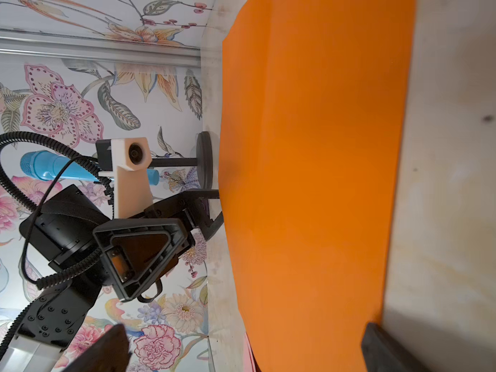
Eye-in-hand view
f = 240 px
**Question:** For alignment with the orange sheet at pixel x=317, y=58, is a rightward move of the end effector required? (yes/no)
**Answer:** yes

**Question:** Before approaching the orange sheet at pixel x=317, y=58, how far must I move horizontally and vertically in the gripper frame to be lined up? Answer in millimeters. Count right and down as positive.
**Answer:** [33, -95]

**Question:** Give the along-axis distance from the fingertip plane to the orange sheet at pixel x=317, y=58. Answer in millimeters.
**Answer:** 64

